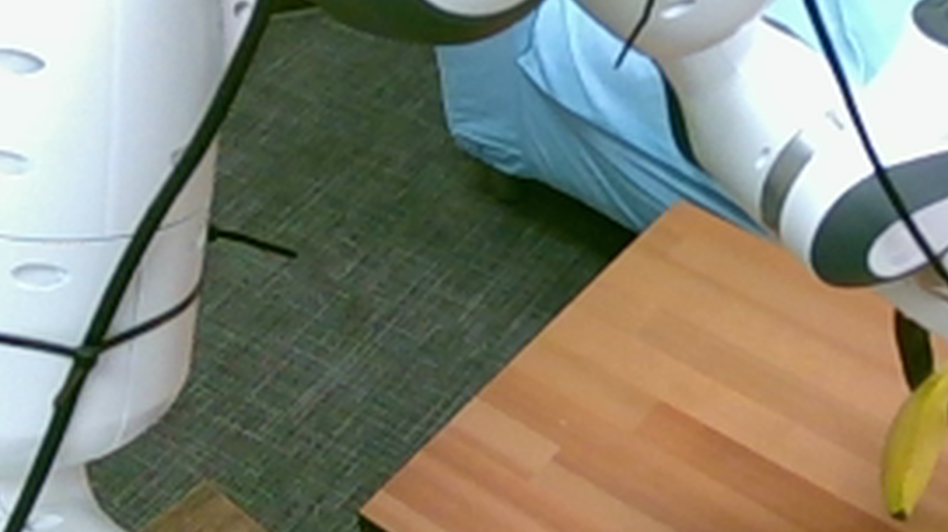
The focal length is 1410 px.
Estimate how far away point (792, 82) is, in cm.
79.5
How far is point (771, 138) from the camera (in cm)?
78.0
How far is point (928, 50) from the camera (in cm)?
75.4
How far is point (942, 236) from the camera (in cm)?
76.9
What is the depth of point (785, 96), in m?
0.788
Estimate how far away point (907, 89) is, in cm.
75.5
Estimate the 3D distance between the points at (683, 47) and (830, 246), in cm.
21.2
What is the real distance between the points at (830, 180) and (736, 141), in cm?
6.9
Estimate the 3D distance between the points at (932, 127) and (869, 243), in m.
0.070
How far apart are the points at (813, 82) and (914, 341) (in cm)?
26.5
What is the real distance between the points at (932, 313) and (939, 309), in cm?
1.0
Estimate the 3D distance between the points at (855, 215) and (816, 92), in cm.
8.6
